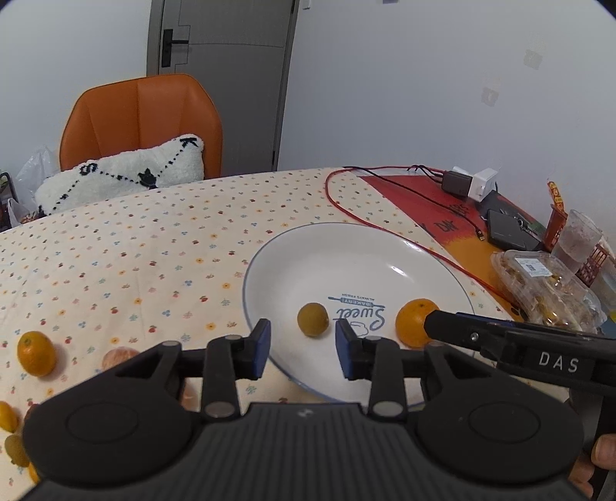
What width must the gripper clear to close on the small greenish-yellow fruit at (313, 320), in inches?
About 1.0 in, judging by the image.
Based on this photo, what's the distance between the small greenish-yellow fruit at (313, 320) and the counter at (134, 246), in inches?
Roughly 8.9 in.
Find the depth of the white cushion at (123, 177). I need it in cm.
Depth: 58.6 cm.
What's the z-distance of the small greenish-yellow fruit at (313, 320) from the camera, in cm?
I'd say 22.3 cm.
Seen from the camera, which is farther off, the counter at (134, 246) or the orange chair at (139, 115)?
The orange chair, by depth.
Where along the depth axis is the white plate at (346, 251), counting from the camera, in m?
0.305 m or so.
